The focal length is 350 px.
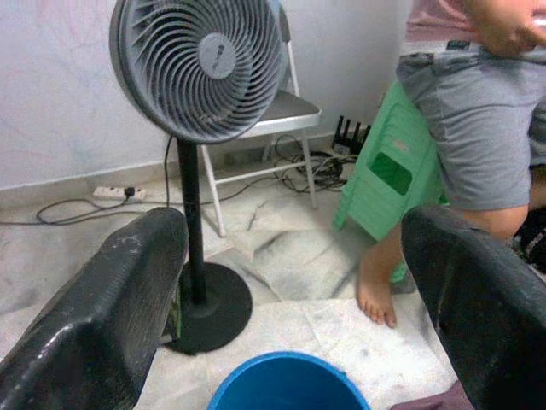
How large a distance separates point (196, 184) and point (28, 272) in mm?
614

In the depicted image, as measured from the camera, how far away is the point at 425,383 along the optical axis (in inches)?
33.56

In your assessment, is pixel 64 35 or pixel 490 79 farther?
pixel 64 35

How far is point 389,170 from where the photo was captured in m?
1.048

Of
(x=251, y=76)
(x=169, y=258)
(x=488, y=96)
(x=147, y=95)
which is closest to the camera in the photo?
(x=169, y=258)

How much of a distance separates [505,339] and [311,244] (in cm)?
113.5

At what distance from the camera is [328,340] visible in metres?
0.915

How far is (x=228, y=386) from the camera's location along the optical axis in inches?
22.00

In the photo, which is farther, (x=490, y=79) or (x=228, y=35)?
(x=490, y=79)

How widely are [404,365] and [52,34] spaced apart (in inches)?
51.80

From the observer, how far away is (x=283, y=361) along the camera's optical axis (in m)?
0.619

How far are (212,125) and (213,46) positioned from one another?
11.5 cm

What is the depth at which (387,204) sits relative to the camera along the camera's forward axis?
3.430 feet

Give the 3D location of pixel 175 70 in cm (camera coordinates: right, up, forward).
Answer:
(-14.1, 19.0, 48.9)

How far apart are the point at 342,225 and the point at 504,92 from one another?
0.664 meters

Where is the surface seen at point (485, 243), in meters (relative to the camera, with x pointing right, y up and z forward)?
(0.043, -0.008, 0.070)

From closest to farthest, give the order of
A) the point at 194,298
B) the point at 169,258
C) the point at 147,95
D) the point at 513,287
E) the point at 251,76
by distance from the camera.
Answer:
the point at 513,287
the point at 169,258
the point at 147,95
the point at 251,76
the point at 194,298

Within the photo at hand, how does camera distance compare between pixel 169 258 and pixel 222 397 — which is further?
pixel 222 397

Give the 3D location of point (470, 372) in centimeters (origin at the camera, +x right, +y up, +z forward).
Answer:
(4.0, -3.5, 7.2)

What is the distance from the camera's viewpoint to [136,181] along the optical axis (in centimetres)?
132.2

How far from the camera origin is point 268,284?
1.032 meters

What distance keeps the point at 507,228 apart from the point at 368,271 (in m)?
0.418

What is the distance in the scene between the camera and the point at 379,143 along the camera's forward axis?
1060 mm
